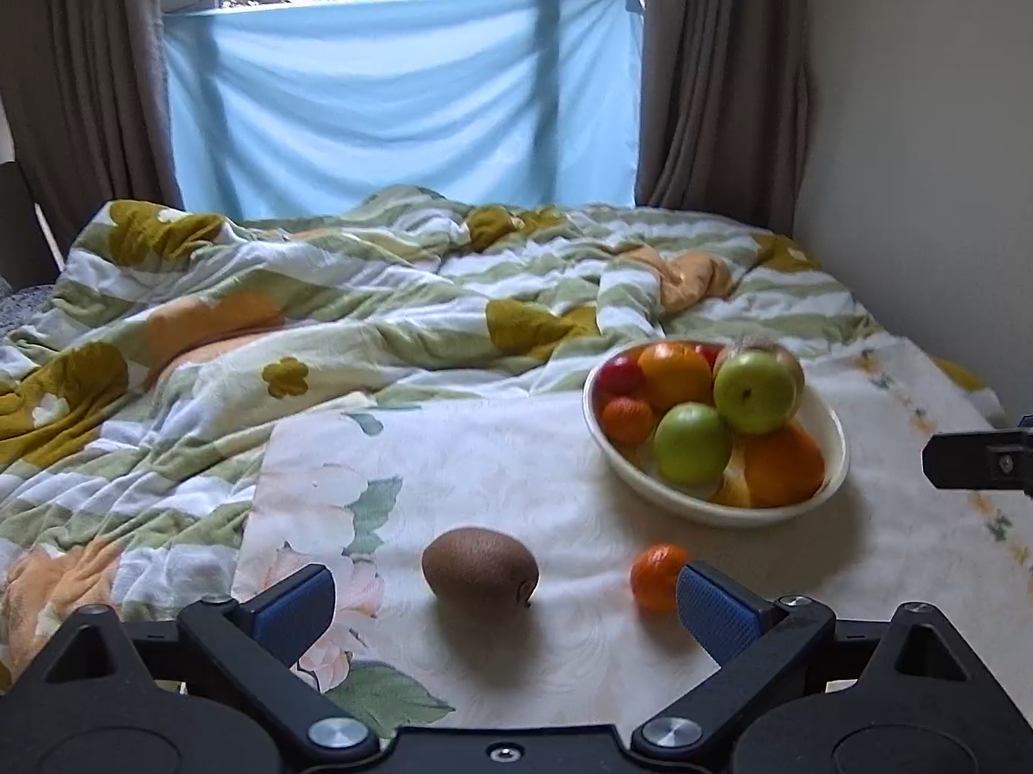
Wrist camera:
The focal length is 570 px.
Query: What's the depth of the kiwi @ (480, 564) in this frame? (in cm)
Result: 27.8 centimetres.
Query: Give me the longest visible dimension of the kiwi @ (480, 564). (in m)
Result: 0.061 metres.
